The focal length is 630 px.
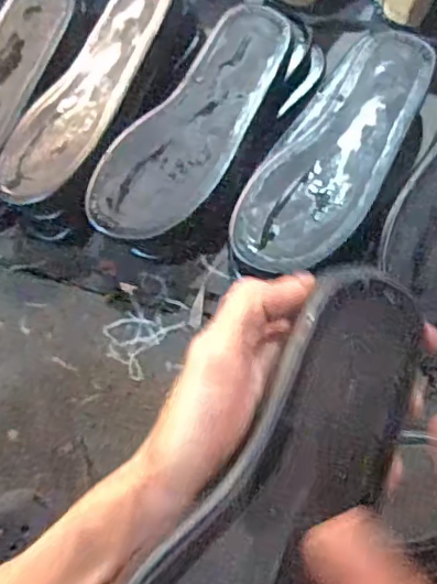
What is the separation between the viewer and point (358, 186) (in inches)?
20.19

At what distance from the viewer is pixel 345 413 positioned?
269 millimetres

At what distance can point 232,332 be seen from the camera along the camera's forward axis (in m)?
0.27

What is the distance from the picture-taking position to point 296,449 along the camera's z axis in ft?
0.84

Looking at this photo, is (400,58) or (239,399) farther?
(400,58)

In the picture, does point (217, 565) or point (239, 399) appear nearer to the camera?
point (217, 565)

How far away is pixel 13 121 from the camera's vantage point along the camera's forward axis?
1.977 feet

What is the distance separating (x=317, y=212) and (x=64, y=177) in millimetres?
222

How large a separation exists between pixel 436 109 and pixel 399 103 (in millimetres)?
91

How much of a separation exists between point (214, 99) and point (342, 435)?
1.214ft

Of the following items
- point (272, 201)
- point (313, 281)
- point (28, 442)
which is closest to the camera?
point (313, 281)

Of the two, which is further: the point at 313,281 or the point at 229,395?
the point at 313,281

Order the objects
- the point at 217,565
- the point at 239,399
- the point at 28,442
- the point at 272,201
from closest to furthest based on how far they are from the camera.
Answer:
the point at 217,565 → the point at 239,399 → the point at 272,201 → the point at 28,442

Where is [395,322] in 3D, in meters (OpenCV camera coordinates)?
(0.084, 0.014, 0.287)

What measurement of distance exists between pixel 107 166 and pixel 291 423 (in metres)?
0.35

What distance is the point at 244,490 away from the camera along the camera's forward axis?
244 millimetres

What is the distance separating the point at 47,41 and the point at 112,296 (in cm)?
24.7

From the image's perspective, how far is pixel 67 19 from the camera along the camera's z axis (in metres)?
0.61

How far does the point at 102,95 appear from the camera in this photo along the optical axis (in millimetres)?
572

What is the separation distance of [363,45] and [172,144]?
18.6cm

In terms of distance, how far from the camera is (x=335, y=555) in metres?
0.19

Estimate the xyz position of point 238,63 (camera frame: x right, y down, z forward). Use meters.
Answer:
(0.019, -0.200, 0.555)

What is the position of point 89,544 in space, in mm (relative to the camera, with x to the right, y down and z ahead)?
(-53, 106, 266)
